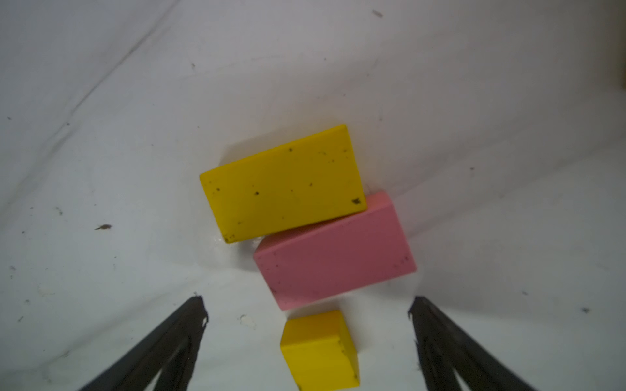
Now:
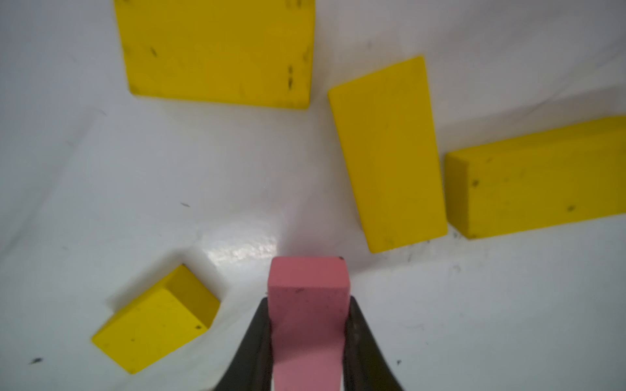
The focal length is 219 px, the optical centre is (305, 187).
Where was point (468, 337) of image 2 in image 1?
out of view
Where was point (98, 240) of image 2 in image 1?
[247, 54]
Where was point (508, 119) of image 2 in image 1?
out of view
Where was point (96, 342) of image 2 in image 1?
[215, 185]
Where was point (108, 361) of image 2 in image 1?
[193, 242]
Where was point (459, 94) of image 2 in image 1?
out of view
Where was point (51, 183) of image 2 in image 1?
out of view
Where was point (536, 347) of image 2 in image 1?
out of view
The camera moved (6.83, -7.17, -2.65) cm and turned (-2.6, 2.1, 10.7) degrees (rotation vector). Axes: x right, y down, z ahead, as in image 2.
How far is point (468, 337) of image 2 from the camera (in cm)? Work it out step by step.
Same point in image 1: out of view, so can't triangulate
Depth ≈ 11.9 cm
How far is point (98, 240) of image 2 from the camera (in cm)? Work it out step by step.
Same point in image 1: (247, 54)
Lens distortion: small, but non-square pixels can throw off triangulation
Depth ≈ 10.9 cm
